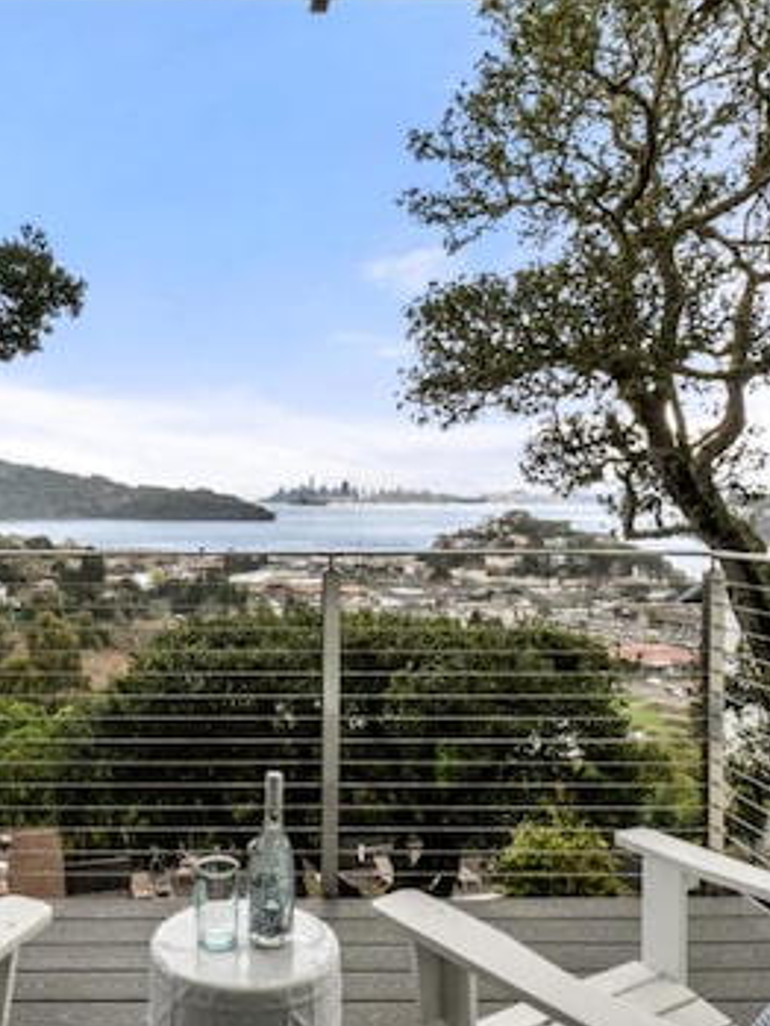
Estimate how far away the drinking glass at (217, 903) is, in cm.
183.2
